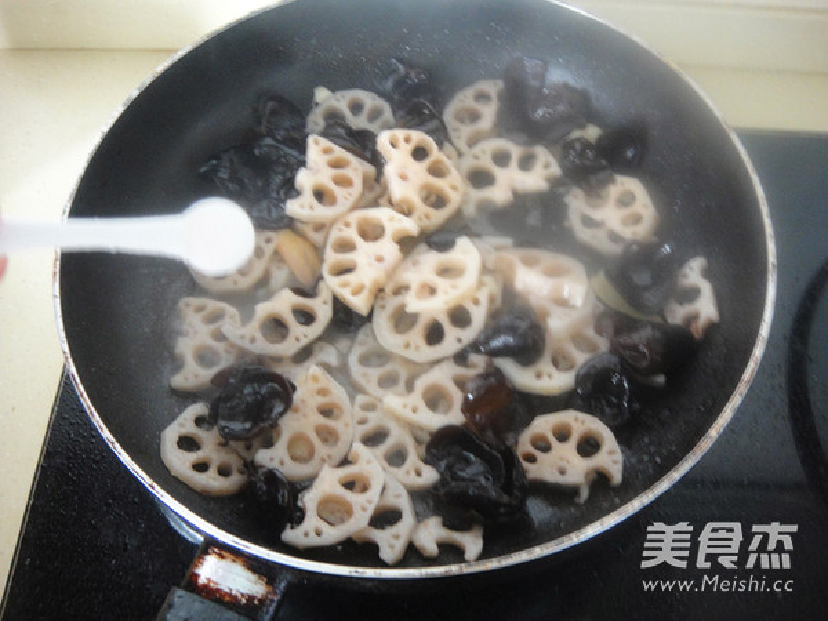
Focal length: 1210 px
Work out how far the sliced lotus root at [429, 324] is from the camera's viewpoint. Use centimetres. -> 52.5 centimeters
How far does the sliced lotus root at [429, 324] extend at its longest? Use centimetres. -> 4.8 centimeters
